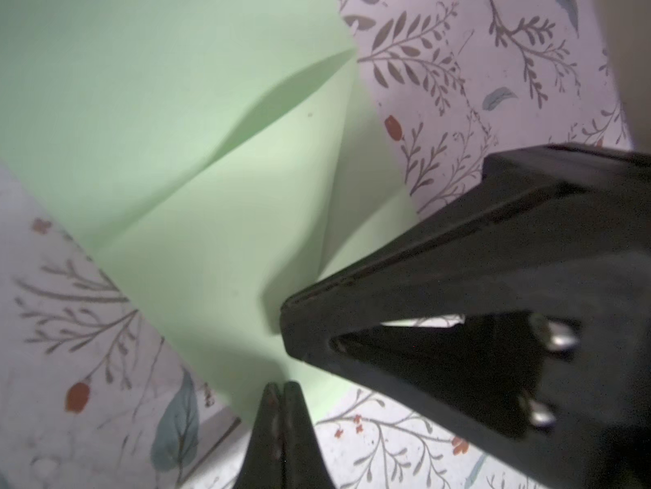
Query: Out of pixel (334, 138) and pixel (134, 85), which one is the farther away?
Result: pixel (334, 138)
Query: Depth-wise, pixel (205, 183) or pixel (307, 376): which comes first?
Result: pixel (205, 183)
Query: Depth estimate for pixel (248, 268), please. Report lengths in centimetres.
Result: about 8.5cm
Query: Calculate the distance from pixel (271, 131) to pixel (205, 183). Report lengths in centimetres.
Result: about 2.5cm
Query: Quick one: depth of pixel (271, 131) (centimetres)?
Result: about 8.2cm
